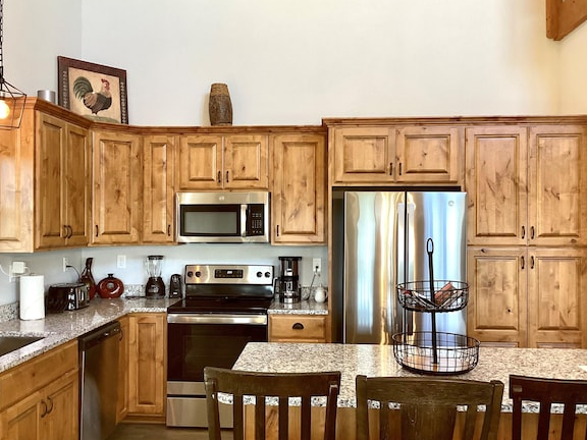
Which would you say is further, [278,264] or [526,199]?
[278,264]

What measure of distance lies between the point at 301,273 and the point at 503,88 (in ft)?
7.42

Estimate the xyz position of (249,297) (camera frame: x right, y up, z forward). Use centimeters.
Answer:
(-37, -65, 408)

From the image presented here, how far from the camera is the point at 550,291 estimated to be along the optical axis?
346 cm

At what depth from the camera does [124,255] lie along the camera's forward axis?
13.8 feet

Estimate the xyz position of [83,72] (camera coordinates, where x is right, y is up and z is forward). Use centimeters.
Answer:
(-171, 119, 396)

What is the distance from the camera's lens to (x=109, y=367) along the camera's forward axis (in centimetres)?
322

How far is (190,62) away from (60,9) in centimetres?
107

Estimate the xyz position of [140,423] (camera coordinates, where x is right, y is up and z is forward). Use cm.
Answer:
(-115, -152, 363)

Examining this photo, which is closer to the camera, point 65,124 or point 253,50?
point 65,124

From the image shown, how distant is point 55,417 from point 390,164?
2.64m

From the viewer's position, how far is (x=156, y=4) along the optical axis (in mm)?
4251

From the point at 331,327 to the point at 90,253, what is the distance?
7.24ft

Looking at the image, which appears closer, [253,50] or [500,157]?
[500,157]

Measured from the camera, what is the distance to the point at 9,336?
2.74m

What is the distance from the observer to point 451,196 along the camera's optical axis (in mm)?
3278

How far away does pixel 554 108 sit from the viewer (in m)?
4.03

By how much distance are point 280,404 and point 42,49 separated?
11.0ft

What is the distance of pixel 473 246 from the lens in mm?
3493

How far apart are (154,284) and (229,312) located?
860 mm

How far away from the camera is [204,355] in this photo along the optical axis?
3.56 metres
